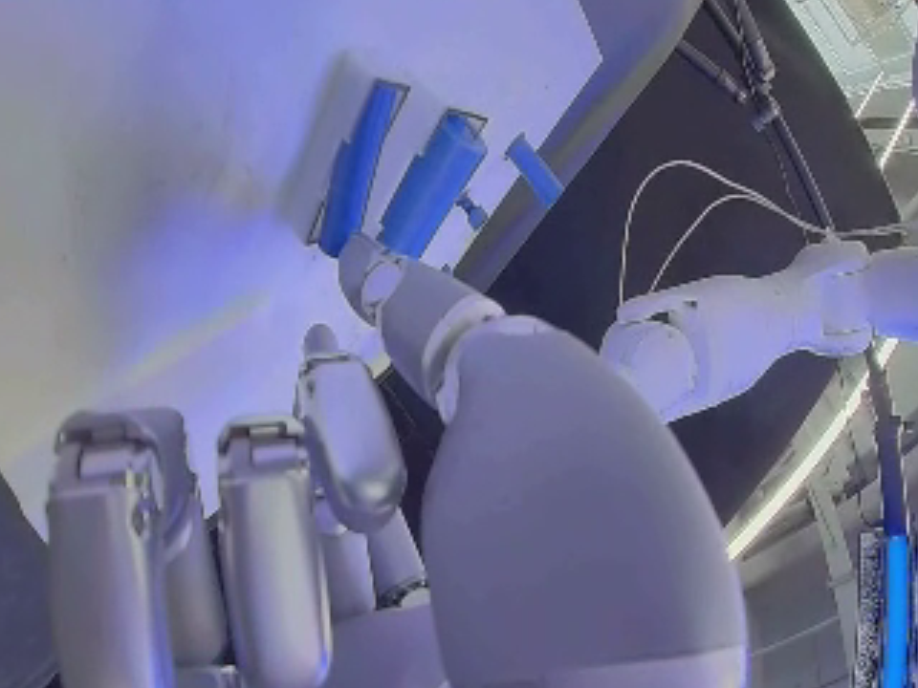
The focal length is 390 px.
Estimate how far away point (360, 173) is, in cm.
11.5
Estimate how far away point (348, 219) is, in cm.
12.4
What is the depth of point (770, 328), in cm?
33.0
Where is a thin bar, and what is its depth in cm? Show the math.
Pixel: (360, 164)
Edges: (325, 254), (387, 81)
Size in the image = √((387 - 325)² + (254 - 81)²) = 184 px
True size ≈ 5.2 cm
Distance = focal length · true size / size in the image = 390 · 5.2 / 184 = 11.0 cm
